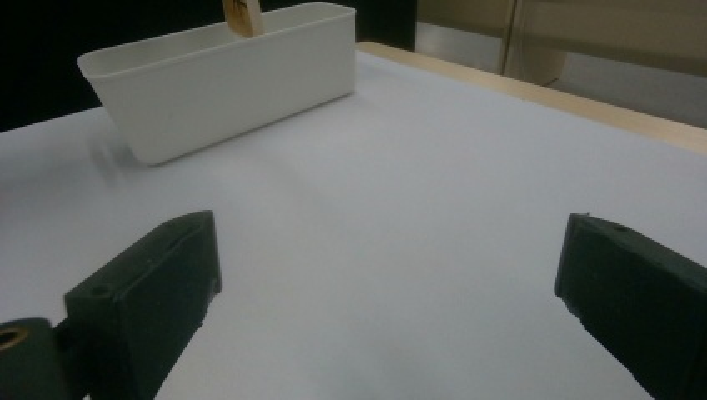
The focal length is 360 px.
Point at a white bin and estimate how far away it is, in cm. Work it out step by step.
Location: (195, 85)
Endpoints: (108, 111), (353, 56)
Apparent size = √((353 − 108)² + (111 − 56)²) = 251 px
Physical size ≈ 25.6 cm
Distance from the camera = focal length × physical size / apparent size = 360 × 25.6 / 251 = 36.7 cm
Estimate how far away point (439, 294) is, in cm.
21.9
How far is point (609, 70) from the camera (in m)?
2.051
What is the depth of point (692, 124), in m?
1.610
